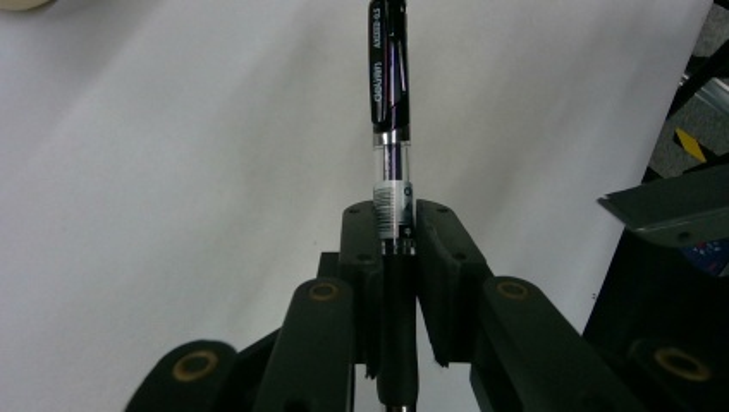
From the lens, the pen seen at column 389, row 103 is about 95 mm away.
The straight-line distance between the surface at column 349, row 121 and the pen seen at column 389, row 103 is 90 mm.
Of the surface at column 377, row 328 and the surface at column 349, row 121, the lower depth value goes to the surface at column 377, row 328.
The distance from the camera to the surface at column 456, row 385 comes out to 173 mm.
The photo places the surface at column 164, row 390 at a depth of 49 mm.
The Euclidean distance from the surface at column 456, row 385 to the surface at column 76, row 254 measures 175 mm.
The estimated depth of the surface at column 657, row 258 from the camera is 205 mm.
